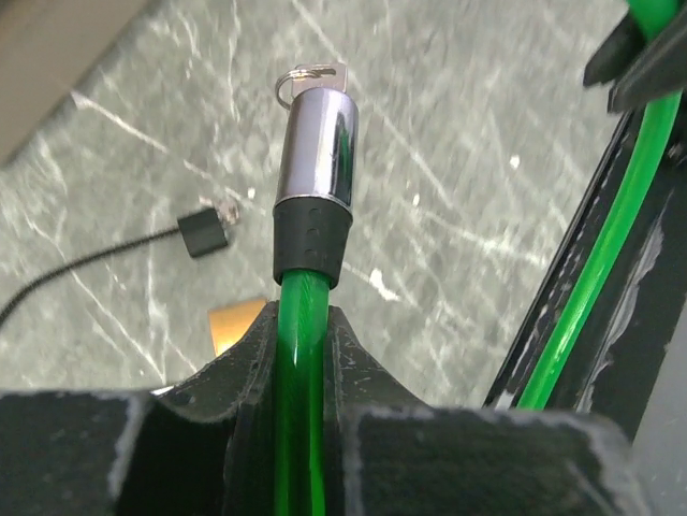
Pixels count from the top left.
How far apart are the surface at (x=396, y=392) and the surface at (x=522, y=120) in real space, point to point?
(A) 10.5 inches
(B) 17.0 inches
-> B
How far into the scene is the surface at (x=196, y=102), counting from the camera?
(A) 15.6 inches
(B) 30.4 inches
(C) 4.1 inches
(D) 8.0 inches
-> A
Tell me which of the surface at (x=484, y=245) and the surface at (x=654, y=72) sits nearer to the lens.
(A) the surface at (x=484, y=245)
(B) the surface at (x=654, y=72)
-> B
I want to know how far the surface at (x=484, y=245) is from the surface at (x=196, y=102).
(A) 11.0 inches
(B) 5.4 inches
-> A
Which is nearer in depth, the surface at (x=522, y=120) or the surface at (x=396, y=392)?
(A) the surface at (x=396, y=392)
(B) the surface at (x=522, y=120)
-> A
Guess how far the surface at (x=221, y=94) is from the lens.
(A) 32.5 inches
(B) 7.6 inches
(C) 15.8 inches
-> C
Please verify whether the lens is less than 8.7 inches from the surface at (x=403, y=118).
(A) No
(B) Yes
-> A
